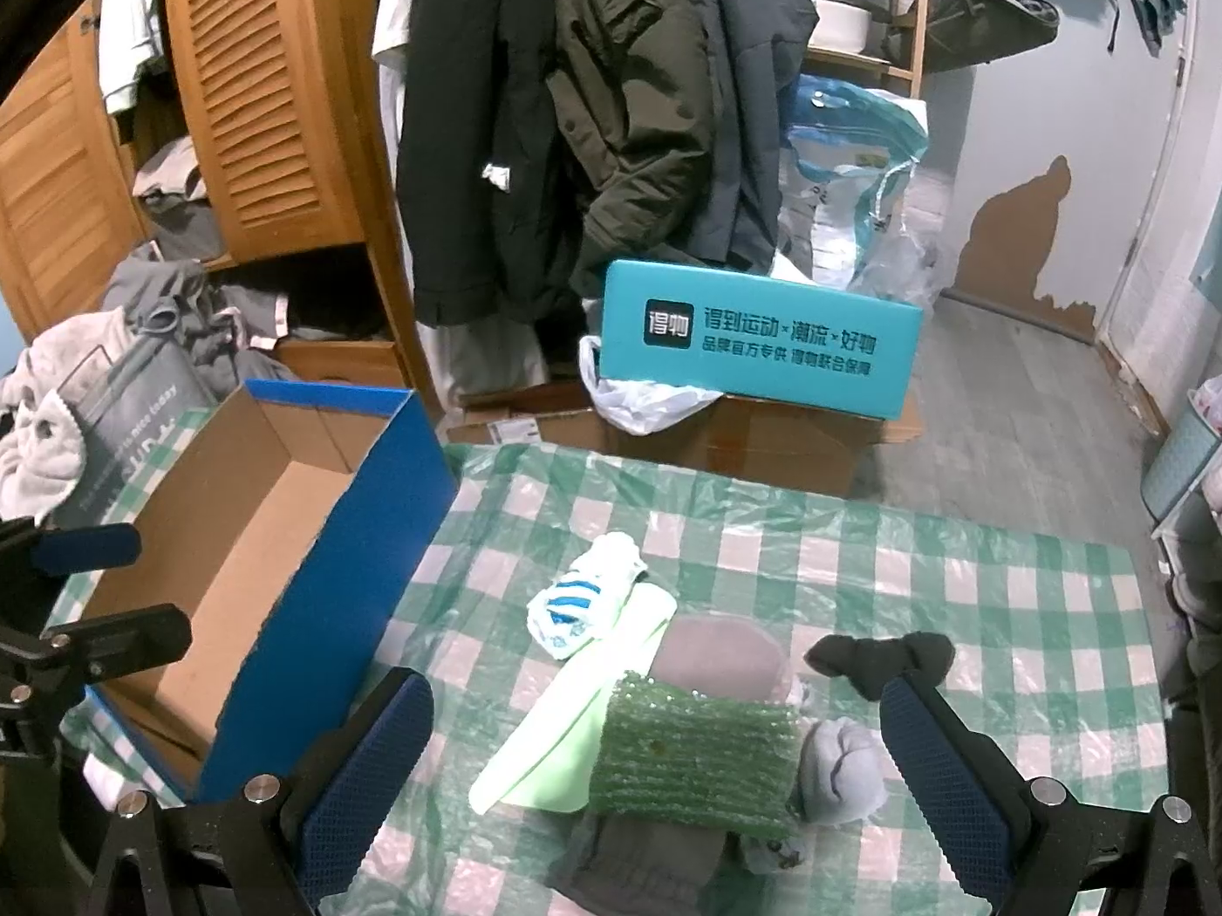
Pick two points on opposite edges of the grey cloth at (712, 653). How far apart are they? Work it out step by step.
Physical size ≈ 8.2 cm
Endpoints: (662, 640), (790, 674)
Apparent size = sqrt((790 - 662)^2 + (674 - 640)^2) = 132 px
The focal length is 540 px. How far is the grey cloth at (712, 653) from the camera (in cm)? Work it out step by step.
Distance from the camera = focal length * physical size / apparent size = 540 * 8.2 / 132 = 33.5 cm
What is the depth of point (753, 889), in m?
0.255
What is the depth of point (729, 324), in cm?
53.5
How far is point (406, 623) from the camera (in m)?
0.351
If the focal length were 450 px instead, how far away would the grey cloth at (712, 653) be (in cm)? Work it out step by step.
Distance from the camera = focal length * physical size / apparent size = 450 * 8.2 / 132 = 28.0 cm
